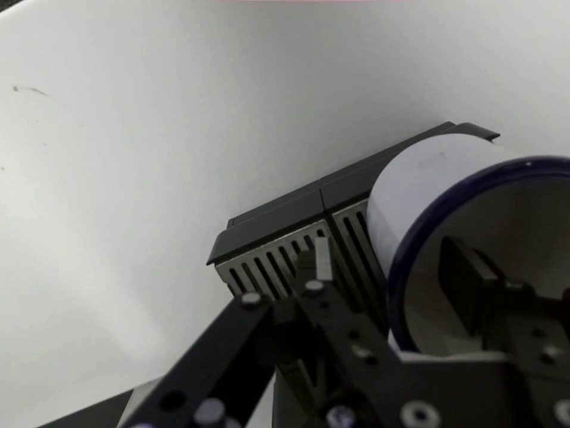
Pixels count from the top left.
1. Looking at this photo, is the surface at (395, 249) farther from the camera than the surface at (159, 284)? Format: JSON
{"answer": false}
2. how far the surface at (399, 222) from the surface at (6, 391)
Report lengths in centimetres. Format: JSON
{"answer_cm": 37.0}
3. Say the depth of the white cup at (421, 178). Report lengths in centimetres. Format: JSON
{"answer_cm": 15.7}
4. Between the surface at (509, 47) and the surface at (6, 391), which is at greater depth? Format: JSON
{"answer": "surface at (6, 391)"}
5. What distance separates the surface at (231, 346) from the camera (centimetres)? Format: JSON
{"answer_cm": 9.8}
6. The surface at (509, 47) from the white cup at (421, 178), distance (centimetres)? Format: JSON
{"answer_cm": 15.9}
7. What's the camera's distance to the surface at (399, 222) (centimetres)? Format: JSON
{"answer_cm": 15.0}
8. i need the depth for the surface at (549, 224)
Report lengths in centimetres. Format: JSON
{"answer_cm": 16.5}
